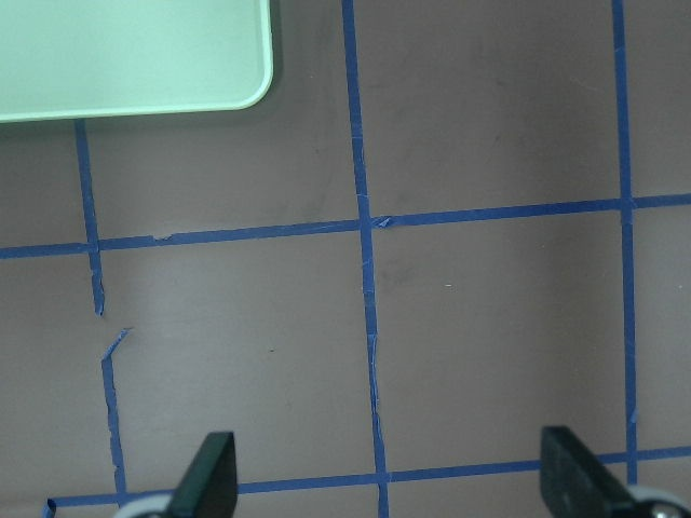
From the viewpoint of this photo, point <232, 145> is 44 cm away.
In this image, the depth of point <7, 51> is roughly 43 cm.
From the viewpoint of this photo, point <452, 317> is 46 cm away.
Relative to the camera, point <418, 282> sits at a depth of 46 cm.
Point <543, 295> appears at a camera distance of 46 cm.
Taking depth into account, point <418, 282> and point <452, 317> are 5 cm apart.
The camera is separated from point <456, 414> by 47 cm.
